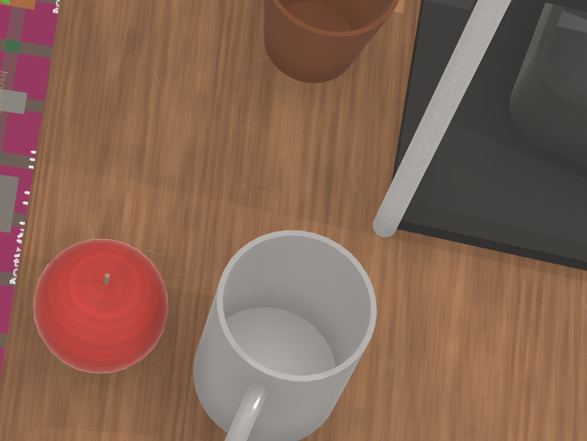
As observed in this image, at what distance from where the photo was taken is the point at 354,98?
4.071ft

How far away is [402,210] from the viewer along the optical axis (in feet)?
3.858

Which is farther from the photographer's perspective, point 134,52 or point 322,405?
point 134,52

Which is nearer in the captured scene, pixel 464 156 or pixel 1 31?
pixel 464 156

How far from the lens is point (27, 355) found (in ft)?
3.763

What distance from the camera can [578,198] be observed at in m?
1.224

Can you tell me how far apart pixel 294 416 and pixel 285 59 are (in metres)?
0.224

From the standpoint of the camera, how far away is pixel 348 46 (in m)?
1.186

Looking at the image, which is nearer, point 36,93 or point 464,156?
point 464,156

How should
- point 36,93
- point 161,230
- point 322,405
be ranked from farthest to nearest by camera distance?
1. point 36,93
2. point 161,230
3. point 322,405

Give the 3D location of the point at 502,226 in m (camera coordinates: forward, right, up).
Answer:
(1.209, 0.119, -0.004)

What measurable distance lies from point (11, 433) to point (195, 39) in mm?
261

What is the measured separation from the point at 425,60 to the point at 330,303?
183mm

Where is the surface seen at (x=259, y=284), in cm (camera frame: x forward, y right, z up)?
(114.2, -1.8, -3.4)

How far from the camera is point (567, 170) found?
1.230 m

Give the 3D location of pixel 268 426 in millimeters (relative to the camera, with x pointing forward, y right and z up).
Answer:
(1119, -13, -108)

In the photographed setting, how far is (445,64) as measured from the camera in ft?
4.088

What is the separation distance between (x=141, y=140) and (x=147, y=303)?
135 mm

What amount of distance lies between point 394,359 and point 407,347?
1.1 cm

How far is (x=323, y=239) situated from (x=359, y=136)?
0.158m

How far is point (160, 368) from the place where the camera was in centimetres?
115.6

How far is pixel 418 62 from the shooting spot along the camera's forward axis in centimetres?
124.4

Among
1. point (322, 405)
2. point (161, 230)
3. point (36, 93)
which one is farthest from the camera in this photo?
point (36, 93)
